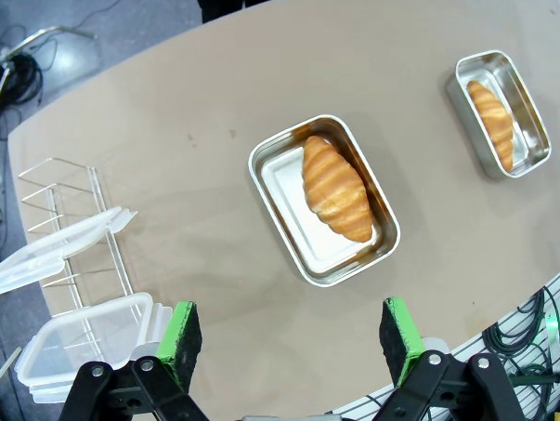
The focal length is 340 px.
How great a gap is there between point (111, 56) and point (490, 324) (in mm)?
1758

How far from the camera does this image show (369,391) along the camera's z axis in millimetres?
413

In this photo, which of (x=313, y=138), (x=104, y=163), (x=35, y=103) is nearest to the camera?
(x=313, y=138)

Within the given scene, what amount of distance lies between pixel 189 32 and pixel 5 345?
187.7cm

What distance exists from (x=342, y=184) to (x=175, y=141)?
23.2cm

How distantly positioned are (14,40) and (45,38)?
334 millimetres

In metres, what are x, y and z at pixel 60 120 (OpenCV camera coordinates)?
(-0.351, -0.145, 0.447)

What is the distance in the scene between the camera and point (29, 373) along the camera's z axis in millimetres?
283

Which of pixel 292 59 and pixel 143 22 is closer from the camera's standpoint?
pixel 292 59

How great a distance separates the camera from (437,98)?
0.445 meters

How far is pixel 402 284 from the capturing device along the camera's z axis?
0.425 meters

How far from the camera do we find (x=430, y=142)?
0.440 m

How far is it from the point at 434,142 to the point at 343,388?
36.6 cm

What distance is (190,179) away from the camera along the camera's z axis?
43.7 centimetres

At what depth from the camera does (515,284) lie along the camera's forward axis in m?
0.423

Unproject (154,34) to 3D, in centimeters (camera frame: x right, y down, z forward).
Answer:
(-60.3, -84.5, 139.2)

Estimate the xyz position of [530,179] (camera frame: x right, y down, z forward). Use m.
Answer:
(0.405, -0.050, 0.436)

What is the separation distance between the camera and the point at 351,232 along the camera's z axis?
405 mm

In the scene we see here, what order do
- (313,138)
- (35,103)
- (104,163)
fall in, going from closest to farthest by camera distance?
(313,138) < (104,163) < (35,103)

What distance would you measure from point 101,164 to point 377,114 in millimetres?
400

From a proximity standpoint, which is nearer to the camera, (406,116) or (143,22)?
(406,116)

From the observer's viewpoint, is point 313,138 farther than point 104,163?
No

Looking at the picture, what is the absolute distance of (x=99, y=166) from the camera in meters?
0.440
